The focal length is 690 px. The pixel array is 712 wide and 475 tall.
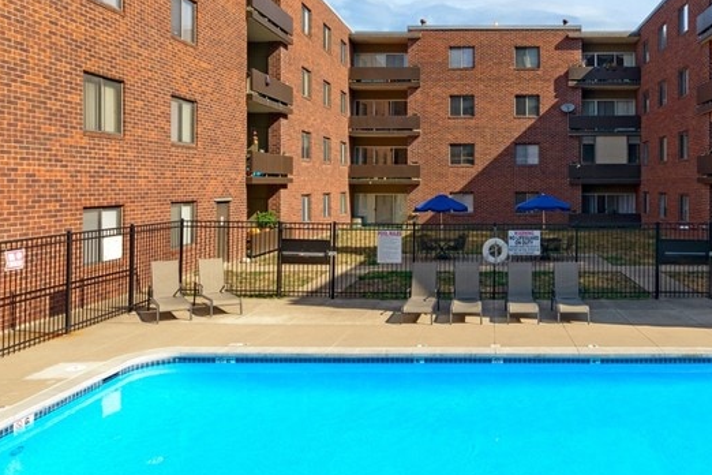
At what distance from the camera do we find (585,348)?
11.3 meters

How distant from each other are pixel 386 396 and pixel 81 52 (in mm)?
10909

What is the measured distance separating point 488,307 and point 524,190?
26874 mm

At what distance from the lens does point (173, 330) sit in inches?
566

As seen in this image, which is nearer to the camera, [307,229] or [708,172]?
[708,172]

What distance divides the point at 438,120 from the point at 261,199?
15.2 meters

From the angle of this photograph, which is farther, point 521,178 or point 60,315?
point 521,178

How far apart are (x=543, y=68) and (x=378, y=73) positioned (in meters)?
10.0

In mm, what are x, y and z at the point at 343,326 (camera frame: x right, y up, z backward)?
(-136, -1710, -14115)

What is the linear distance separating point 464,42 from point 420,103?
455 cm

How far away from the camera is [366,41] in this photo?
138 ft

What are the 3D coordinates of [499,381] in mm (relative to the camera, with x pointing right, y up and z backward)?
(2361, -2284, -11058)

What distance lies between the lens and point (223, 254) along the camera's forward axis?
23967 millimetres

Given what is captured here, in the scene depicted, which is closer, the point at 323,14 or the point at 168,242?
the point at 168,242

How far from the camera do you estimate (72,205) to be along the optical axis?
54.0 ft

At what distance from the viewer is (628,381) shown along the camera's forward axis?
10621 mm

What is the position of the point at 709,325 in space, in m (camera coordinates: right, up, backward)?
(7.02, -1.76, -12.80)

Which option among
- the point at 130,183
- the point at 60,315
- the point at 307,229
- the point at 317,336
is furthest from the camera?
the point at 307,229

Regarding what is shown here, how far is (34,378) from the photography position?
11116mm

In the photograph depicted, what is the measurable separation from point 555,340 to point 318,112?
2541 centimetres

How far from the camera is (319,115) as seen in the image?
3577 centimetres

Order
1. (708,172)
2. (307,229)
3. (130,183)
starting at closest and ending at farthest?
(130,183), (708,172), (307,229)

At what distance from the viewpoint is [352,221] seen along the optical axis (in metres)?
38.8
